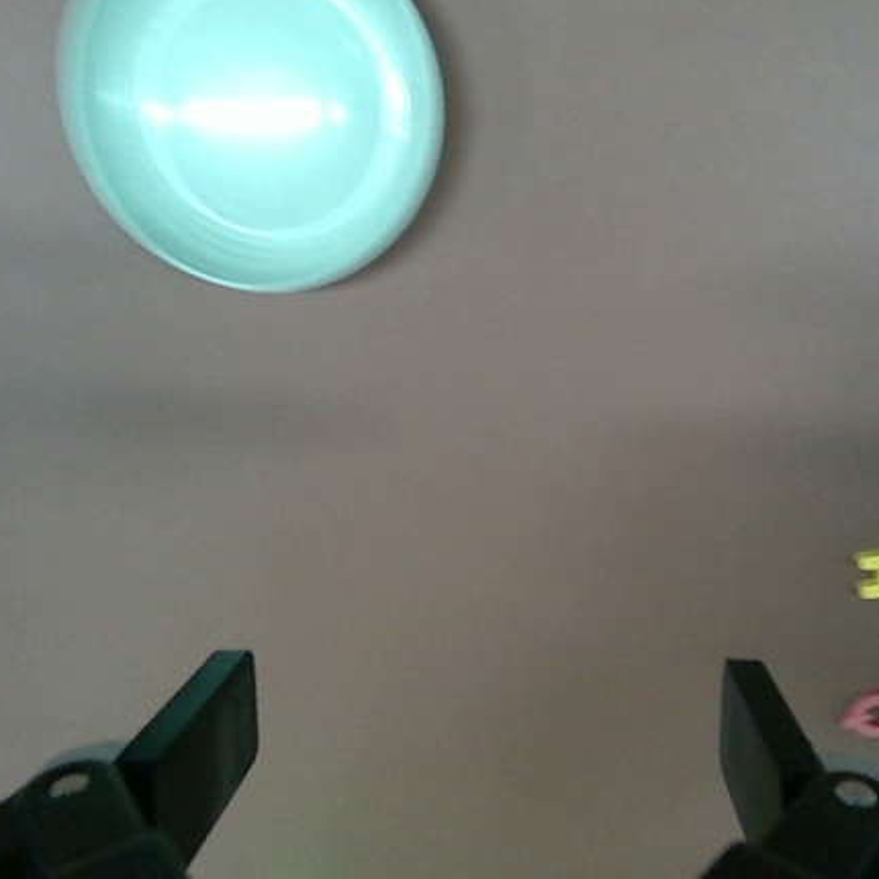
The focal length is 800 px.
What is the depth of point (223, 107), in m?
0.44
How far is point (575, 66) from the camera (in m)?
0.43
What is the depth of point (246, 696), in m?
0.15
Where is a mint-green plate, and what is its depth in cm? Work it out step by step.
Pixel: (250, 86)
Opposite edges: (60, 95), (442, 95)
Size in pixels = 442 - 60 = 382 px
True size ≈ 20.5 cm
Distance from the camera = focal length * true size / size in pixels = 800 * 20.5 / 382 = 42.9 cm
